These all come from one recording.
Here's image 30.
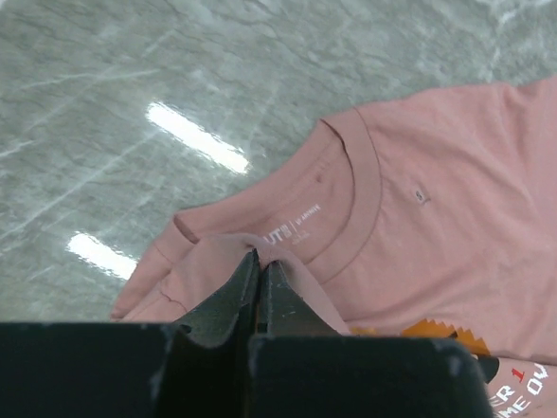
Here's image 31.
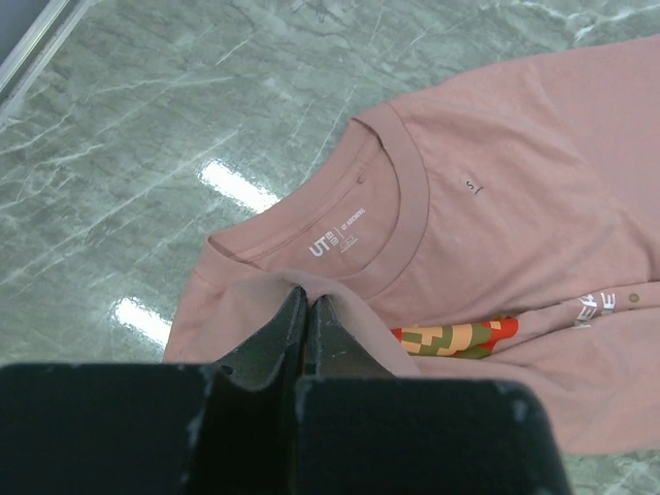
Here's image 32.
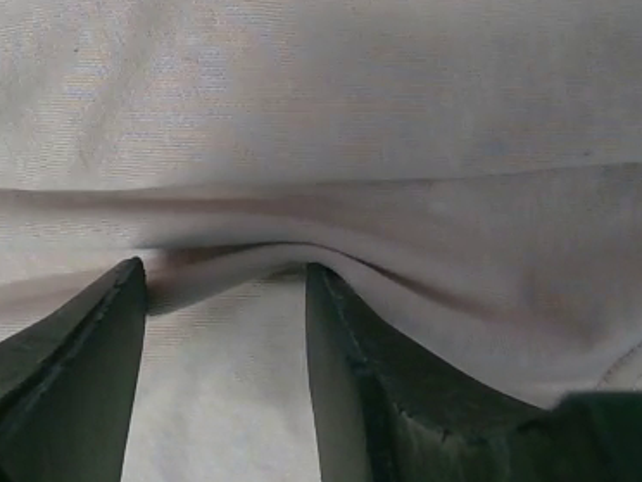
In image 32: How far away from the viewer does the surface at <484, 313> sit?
Looks like 5.8 inches.
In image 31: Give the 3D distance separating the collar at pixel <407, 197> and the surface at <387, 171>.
approx 1.0 inches
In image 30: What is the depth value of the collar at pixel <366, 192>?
The depth is 12.0 inches.
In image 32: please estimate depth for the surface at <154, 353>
Depth: 6.6 inches.
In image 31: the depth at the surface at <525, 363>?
12.4 inches from the camera.
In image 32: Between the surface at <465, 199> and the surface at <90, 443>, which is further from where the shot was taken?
It's the surface at <465, 199>.
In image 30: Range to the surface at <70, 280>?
10.6 inches or so.
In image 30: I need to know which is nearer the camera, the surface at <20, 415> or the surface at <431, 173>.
The nearer one is the surface at <20, 415>.
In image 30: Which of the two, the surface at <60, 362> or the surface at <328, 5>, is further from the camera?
Probably the surface at <328, 5>.
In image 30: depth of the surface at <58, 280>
About 10.6 inches.
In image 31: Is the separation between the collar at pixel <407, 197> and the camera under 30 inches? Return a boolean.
True
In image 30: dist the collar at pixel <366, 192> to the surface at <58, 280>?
Somewhere around 9.6 inches.
